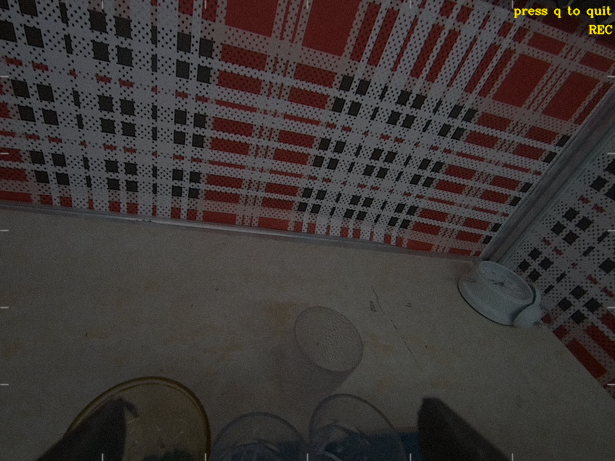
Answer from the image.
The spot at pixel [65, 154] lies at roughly 466 mm from the camera.
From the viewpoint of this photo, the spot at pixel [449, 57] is 543 mm away.
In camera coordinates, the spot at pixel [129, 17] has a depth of 392 mm.
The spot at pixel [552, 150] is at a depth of 702 mm.
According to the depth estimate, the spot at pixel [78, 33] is 384 mm from the camera.
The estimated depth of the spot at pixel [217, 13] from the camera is 420 mm.
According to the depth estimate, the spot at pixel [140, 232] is 490 mm from the camera.
